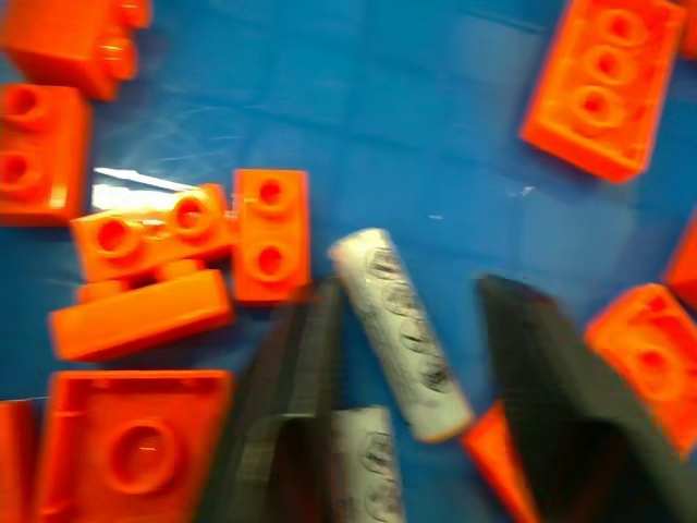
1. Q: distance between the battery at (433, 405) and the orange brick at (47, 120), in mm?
The distance is about 112 mm.
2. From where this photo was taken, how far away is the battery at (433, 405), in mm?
100 mm, roughly.
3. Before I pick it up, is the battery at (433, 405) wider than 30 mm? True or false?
False
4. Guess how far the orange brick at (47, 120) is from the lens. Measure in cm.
About 10 cm from the camera.
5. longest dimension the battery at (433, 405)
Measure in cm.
About 5 cm, I think.
